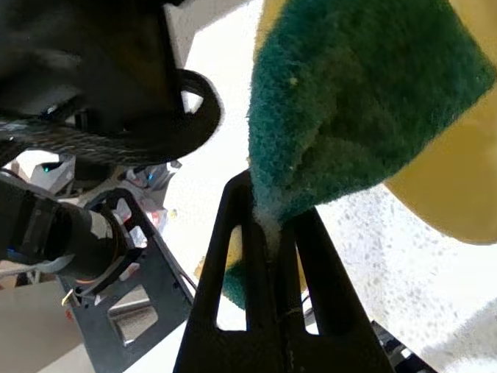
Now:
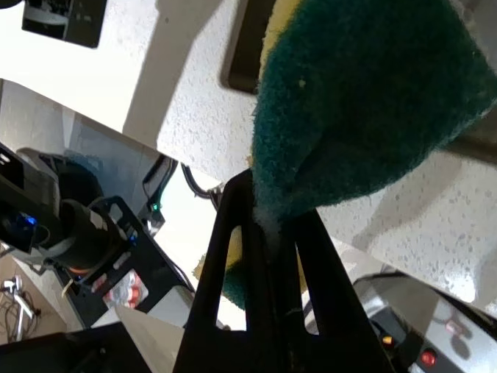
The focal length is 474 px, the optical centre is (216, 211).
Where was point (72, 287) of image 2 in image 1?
[74, 297]
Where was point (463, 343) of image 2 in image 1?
out of view
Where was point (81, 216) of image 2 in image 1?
[80, 226]
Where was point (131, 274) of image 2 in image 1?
[139, 288]
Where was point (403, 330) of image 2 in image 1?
hidden
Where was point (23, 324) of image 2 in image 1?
hidden
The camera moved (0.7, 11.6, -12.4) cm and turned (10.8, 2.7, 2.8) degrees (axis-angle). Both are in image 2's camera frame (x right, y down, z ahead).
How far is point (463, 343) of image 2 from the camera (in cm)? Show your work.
Same point in image 1: out of view, so can't triangulate
Depth by eye ≈ 89.8 cm
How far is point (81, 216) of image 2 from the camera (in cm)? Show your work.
Same point in image 1: (80, 226)
Lens distortion: small
With the camera's turn undone = (80, 226) rotated by (-10.8, -2.7, -2.8) degrees = (55, 326)
Disparity in y = 326 - 216 = 110 px
Pixels from centre = 326 - 211 = 115 px
Depth = (focal length · move down - pixels from centre · move ahead) / disparity = (474 · 11.6 - 115 · (-12.4)) / 110 = (5498.4 - (-1426)) / 110 = 6924.4 / 110 = 62.9 cm
